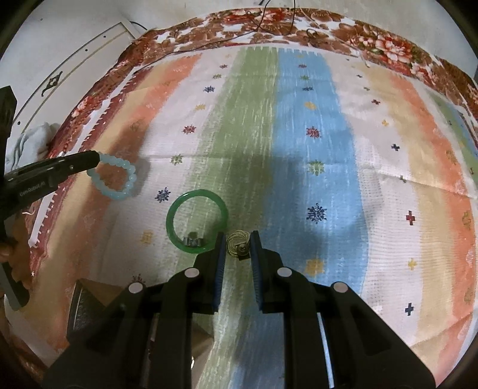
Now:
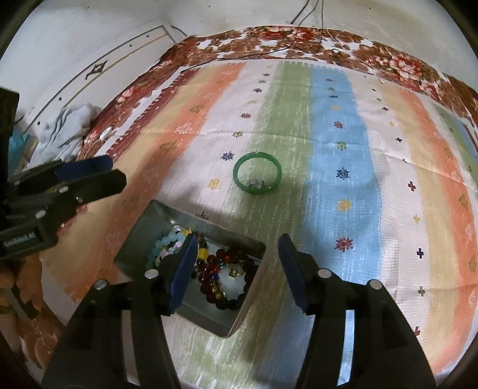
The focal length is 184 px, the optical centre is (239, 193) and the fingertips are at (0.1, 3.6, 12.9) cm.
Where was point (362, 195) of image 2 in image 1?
[341, 250]
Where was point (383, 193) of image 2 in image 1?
[371, 243]
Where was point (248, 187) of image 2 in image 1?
[185, 243]
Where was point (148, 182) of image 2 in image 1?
[88, 231]
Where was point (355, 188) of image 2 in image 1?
[332, 237]
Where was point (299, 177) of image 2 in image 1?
[252, 226]
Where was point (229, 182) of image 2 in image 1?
[163, 236]
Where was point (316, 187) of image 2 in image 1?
[275, 240]
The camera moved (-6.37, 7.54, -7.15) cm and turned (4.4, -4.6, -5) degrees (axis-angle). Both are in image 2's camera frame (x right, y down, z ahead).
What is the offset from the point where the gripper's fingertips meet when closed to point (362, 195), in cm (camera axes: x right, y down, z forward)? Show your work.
Same point in image 1: (341, 250)
Lens distortion: too large to triangulate
Estimated depth ≈ 22.0 cm
Right of the camera ≈ 17.7 cm
Down from the camera ≈ 0.2 cm
From the fingertips = (right, down, depth) − fingertips = (17.7, 0.2, 22.0) − (0.1, 3.6, 12.9) = (17.6, -3.4, 9.1) cm
Is that point where the fingertips would close? no
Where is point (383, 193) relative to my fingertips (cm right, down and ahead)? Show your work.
Same point in image 1: (371, 243)
Lens distortion: too large to triangulate
Estimated depth ≈ 21.3 cm
Right of the camera ≈ 21.7 cm
Down from the camera ≈ -0.1 cm
From the fingertips = (right, down, depth) − fingertips = (21.7, -0.1, 21.3) − (0.1, 3.6, 12.9) = (21.6, -3.7, 8.4) cm
Is that point where the fingertips would close? no
